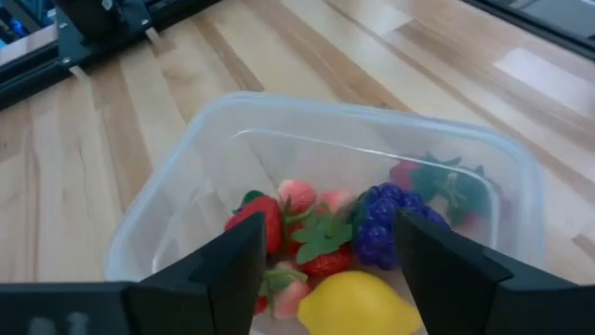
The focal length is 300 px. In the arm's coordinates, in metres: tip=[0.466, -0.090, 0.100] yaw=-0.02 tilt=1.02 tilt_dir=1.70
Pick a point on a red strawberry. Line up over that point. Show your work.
Red strawberry: pixel (331, 263)
Where the gripper would land: (345, 275)
Gap right in the picture ≈ -0.007 m
Gap up in the picture ≈ 0.008 m
Picture right, in the arm's axes = (cos(yaw), sin(yaw)) = (cos(-0.02), sin(-0.02)) = (1.000, -0.020)
Picture up, in the arm's axes = (-sin(yaw), cos(yaw)) = (0.020, 1.000)
Move = gap right × picture right + gap up × picture up = -0.007 × (1.000, -0.020) + 0.008 × (0.020, 1.000) = (-0.007, 0.008) m
Target = tip + move = (0.466, -0.090) + (-0.007, 0.008) = (0.459, -0.082) m
Distance to move = √((-0.007)² + 0.008²) = 0.011 m
Lined up before moving (within 0.02 m)? 0.011 < 0.02, so yes
